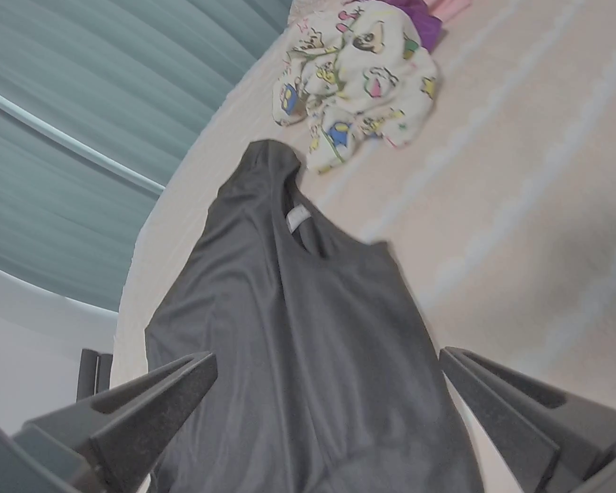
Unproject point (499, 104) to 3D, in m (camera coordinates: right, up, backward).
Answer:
(0.163, 0.121, -0.152)

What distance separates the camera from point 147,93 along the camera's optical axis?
112.7cm

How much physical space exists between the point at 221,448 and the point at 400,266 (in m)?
0.284

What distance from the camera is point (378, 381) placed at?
0.149m

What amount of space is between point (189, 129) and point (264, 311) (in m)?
1.549

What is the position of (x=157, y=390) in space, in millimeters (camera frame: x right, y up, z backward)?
(-44, -42, -60)

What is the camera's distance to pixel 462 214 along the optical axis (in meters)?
0.156

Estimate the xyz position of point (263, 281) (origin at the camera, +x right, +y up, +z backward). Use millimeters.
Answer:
(-50, -39, -273)

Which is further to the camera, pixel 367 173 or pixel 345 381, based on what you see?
pixel 367 173

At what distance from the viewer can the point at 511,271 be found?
0.122 metres

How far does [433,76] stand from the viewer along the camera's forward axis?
183mm

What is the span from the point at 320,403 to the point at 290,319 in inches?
2.88

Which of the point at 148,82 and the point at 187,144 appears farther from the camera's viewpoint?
the point at 187,144

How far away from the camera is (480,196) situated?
150mm

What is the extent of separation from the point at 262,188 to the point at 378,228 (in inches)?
8.43

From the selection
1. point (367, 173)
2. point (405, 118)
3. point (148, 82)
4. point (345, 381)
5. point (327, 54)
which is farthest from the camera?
point (148, 82)

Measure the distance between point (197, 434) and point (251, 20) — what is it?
1732 millimetres

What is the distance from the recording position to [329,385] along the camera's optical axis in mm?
171

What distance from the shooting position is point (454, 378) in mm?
77

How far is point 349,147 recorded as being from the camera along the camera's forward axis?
0.806ft

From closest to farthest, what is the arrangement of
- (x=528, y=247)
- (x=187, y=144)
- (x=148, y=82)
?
(x=528, y=247)
(x=148, y=82)
(x=187, y=144)

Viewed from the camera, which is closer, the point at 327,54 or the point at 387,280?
the point at 387,280

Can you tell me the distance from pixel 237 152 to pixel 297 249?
1.320 ft
